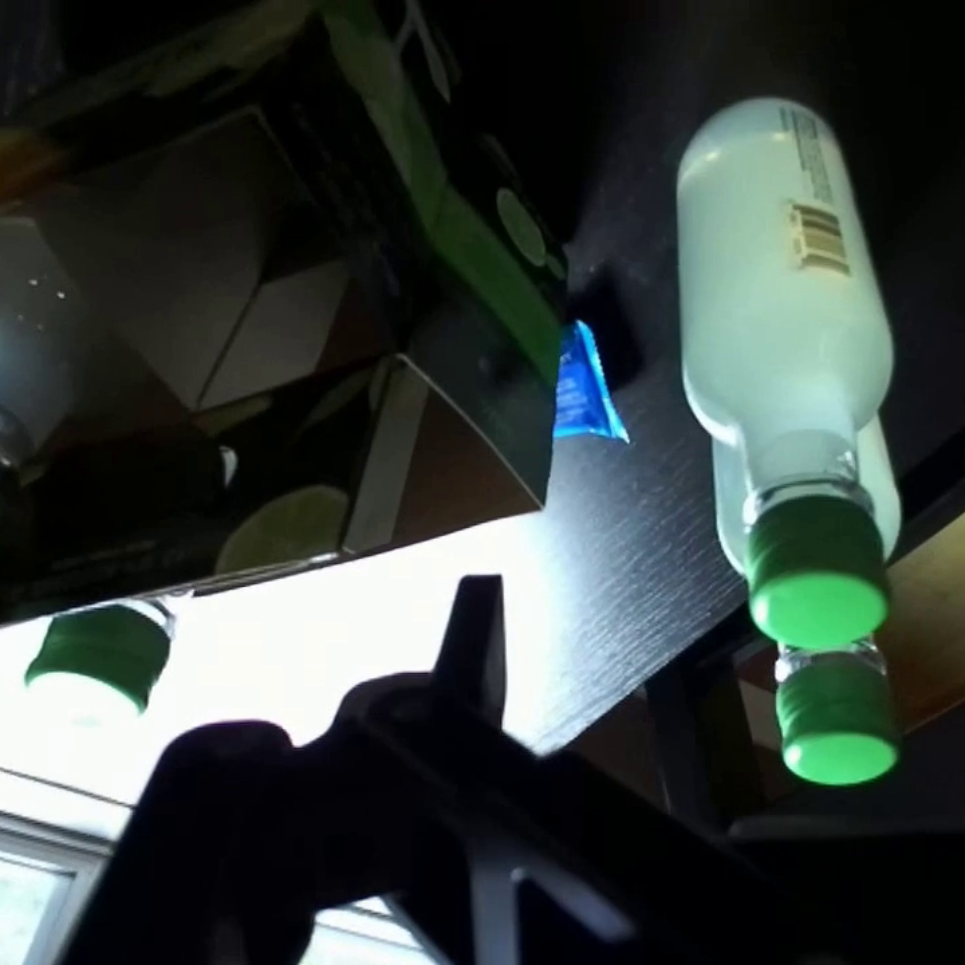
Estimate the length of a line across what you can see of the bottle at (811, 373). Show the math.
True size ≈ 4.8 cm
Opposite edges: (684, 378), (890, 371)
Apparent size = √((890 − 684)² + (378 − 371)²) = 206 px
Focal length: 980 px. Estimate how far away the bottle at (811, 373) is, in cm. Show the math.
Depth = focal length × true size ÷ apparent size = 980 × 4.8 ÷ 206 = 22.8 cm
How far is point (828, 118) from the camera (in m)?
0.277
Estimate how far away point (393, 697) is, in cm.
11.4
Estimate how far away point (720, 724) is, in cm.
50.3
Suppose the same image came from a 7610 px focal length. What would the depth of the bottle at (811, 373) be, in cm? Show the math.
Depth = focal length × true size ÷ apparent size = 7610 × 4.8 ÷ 206 = 177.3 cm
